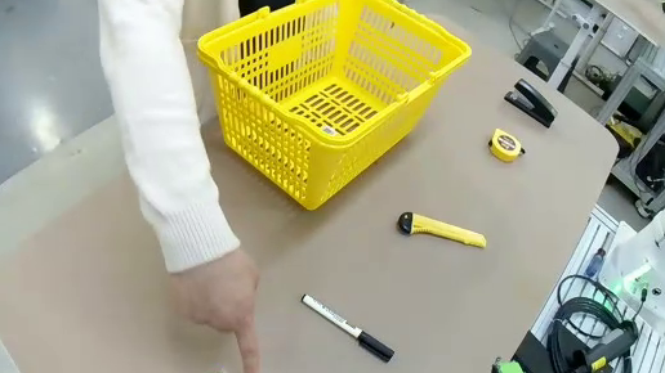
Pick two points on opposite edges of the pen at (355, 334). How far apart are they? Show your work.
Real span ≈ 13.6 cm
Opposite edges: (301, 298), (390, 357)
Span in the image = √((390 - 301)² + (357 - 298)²) = 107 px
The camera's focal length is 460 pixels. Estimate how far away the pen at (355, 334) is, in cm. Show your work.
Distance from the camera = focal length · real span / span in the image = 460 · 13.6 / 107 = 58.5 cm
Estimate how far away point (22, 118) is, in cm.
172.9
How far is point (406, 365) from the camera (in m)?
0.582
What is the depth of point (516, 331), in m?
0.648
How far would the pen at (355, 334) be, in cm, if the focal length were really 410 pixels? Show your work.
Distance from the camera = focal length · real span / span in the image = 410 · 13.6 / 107 = 52.1 cm
